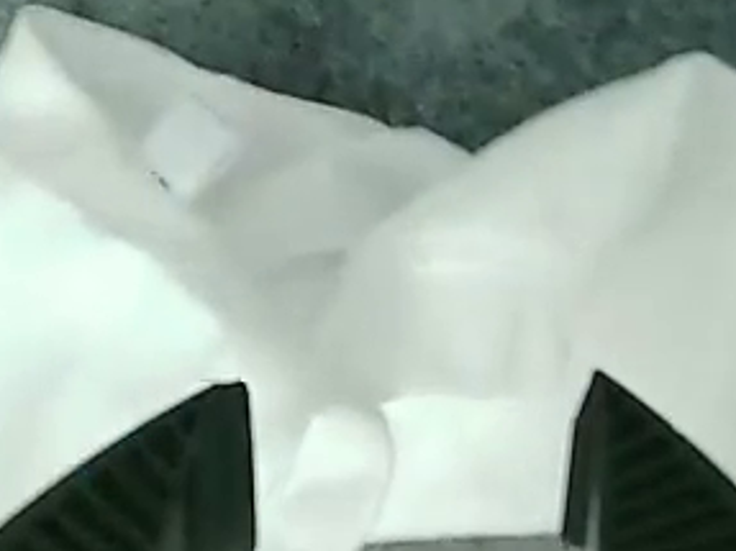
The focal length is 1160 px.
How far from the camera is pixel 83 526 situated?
0.11 meters

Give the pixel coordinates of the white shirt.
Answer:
(580,298)

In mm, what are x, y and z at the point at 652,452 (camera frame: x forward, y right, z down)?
(117, 28, 17)

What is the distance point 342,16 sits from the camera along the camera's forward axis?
191mm

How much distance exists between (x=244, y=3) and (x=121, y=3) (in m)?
0.02

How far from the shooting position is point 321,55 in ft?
0.63

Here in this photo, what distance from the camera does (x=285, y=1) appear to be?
190mm

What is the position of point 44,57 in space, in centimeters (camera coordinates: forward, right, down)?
(18.4, -5.2, -3.5)

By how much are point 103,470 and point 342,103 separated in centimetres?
9.7

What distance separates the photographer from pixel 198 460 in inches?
4.70

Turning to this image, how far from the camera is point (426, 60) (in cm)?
19.3

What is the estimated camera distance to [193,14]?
19.1 cm

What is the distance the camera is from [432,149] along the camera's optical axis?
0.612ft
